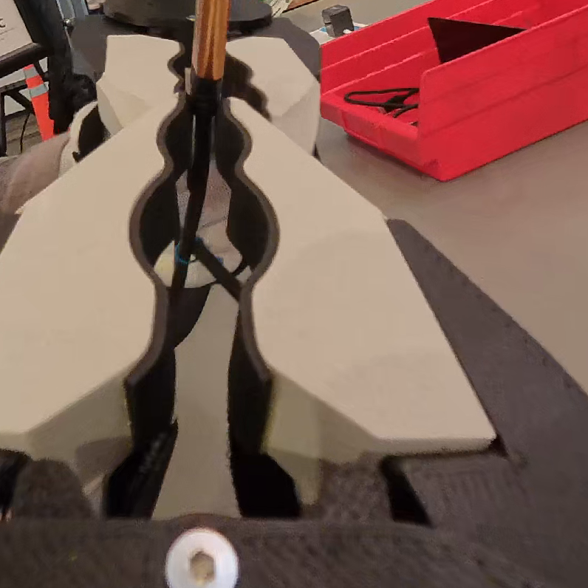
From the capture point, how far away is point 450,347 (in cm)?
8.1

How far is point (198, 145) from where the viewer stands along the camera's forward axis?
13.3 cm

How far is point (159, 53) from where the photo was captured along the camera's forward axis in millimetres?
191

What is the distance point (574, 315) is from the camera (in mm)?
365

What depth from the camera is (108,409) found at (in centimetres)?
7.0

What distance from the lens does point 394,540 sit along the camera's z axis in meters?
0.060

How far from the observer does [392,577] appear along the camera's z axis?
0.189ft
